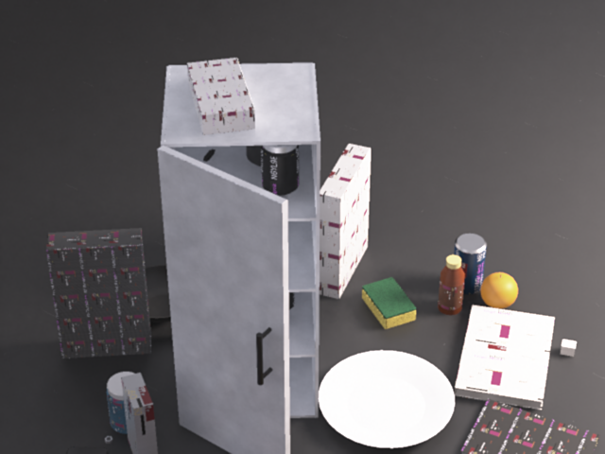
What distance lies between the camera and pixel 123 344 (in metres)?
2.823

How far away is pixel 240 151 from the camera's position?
2.557 m

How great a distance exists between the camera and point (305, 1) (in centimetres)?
398.7

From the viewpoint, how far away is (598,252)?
309.9 cm

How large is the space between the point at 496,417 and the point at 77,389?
2.704ft

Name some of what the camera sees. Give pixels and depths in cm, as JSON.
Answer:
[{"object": "box", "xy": [343, 219], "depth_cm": 286.5}, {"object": "plate", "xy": [387, 399], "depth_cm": 273.6}]

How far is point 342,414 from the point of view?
2697mm

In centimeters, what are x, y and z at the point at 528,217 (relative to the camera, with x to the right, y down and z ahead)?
(51.8, -2.3, 319.9)

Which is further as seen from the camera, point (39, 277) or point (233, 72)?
point (39, 277)

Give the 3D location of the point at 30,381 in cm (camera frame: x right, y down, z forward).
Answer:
(-54.1, 30.8, 278.2)

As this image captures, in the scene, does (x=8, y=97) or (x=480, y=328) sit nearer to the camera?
(x=480, y=328)

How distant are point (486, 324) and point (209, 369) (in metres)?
0.653

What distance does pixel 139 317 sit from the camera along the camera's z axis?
109.49 inches

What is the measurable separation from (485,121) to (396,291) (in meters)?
0.738

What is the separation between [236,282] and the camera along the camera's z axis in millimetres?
2342

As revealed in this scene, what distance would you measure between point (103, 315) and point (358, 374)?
1.706 feet

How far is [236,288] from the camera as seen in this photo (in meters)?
2.351
